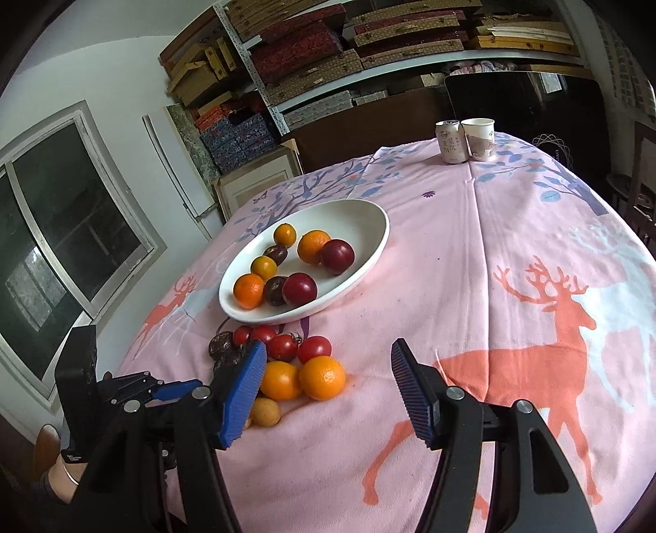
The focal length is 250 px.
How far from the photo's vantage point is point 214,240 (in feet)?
2.087

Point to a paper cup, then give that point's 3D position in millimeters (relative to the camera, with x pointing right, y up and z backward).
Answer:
(480, 137), at (297, 280, -376)

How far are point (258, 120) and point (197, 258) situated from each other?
1.172m

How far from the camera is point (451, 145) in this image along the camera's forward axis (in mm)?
423

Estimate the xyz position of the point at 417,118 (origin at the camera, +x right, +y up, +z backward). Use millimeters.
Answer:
(429, 788, -1001)

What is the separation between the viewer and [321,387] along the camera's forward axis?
181 mm

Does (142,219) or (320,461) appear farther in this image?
(142,219)

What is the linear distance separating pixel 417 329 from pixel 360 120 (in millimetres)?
1237

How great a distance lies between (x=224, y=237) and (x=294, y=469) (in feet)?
1.932

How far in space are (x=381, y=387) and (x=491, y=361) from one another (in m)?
0.090

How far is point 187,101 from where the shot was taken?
1.191 m

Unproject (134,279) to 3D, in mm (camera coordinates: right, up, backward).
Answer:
(-1067, -1, -1075)

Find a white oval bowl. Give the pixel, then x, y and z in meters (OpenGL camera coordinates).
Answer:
[353,222], at (0.035, 0.088, -0.378)

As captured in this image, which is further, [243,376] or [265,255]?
[265,255]

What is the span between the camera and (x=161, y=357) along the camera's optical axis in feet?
1.086

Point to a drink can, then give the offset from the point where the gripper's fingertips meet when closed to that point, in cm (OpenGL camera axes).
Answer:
(451, 142), offset (24.8, 31.8, -28.9)

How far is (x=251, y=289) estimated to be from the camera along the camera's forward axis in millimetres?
305

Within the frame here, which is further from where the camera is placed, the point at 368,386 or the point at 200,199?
the point at 200,199

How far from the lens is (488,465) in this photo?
10.2cm

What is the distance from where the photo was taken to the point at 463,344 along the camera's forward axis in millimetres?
181
